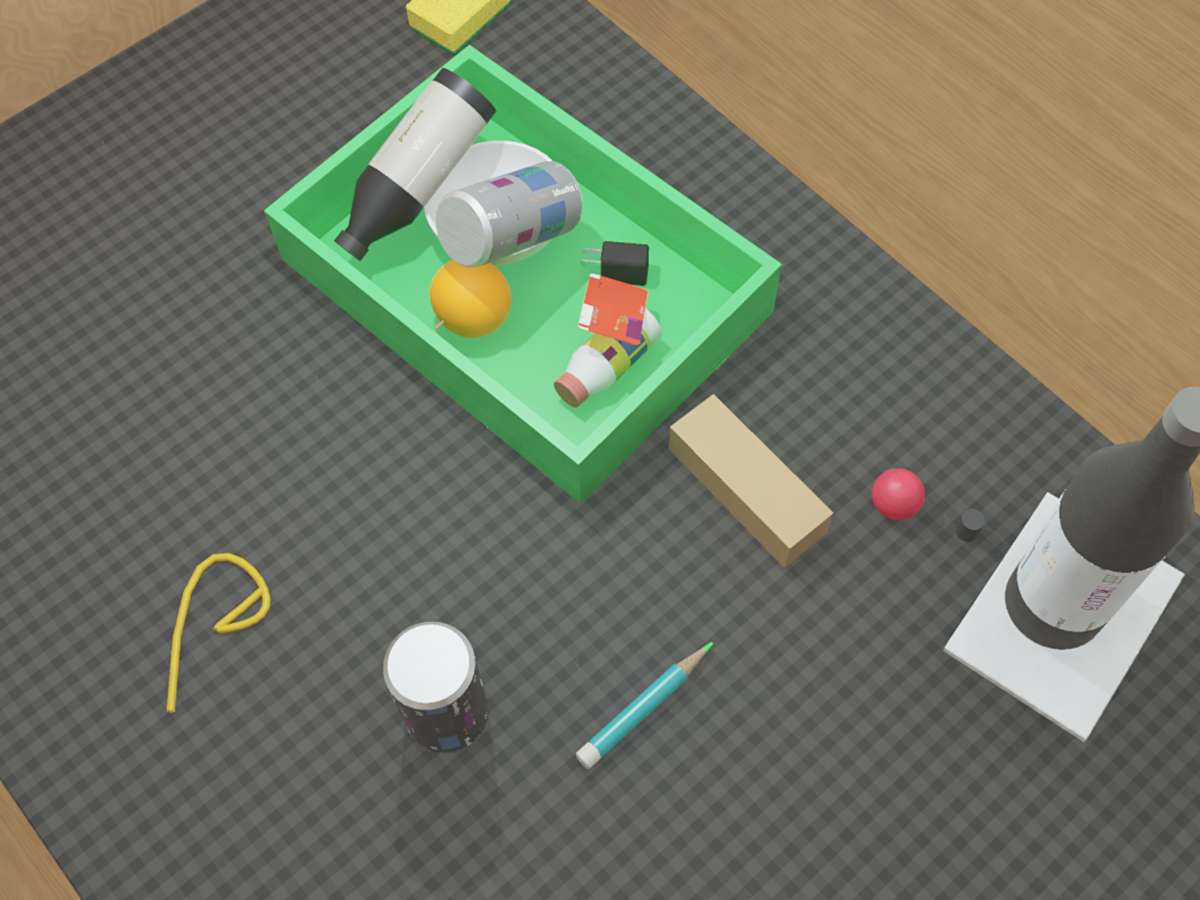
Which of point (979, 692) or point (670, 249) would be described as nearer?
point (979, 692)

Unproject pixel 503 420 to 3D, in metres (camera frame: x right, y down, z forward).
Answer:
(-0.082, -0.025, 1.189)

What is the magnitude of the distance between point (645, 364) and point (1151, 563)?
19.44 inches

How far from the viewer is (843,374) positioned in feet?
4.11

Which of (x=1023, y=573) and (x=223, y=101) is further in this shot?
(x=223, y=101)

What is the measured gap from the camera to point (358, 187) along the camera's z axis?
1246mm

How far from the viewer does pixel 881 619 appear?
114.6 centimetres

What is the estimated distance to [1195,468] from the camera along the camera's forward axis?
209.5cm

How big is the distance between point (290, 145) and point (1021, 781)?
890 millimetres

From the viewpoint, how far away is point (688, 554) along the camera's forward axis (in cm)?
117.5

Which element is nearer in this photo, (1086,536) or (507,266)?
(1086,536)

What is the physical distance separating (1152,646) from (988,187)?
1.36 metres

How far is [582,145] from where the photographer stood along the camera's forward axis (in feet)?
4.25

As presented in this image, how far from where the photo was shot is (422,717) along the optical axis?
1014mm

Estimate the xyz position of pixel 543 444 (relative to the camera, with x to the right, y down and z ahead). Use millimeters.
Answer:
(-47, -5, 1159)

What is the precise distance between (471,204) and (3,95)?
551 mm

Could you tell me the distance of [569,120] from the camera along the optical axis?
1295 millimetres

